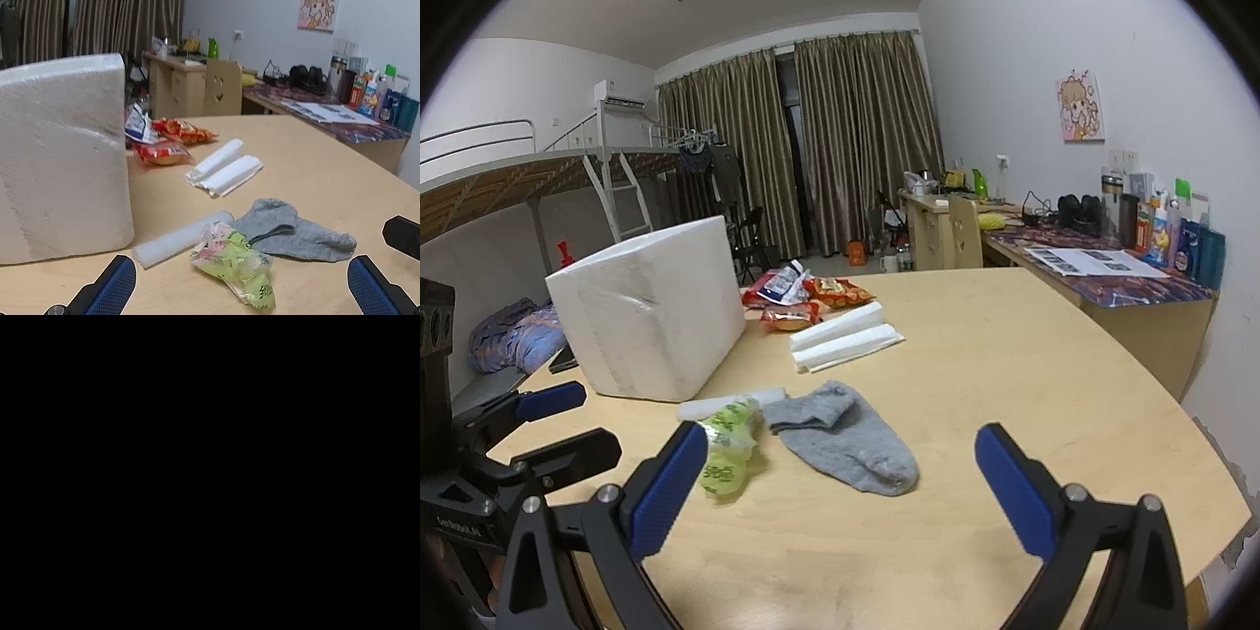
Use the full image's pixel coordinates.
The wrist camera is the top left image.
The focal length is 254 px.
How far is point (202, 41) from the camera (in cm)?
251.4
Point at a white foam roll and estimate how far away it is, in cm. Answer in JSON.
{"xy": [182, 239], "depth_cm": 22.9}
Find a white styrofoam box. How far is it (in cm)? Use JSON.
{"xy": [33, 160], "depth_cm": 13.3}
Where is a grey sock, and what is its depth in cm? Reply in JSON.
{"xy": [292, 236], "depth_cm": 25.1}
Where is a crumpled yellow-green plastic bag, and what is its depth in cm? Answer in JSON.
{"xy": [239, 267], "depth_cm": 17.3}
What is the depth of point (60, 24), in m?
2.160
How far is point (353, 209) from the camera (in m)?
0.329
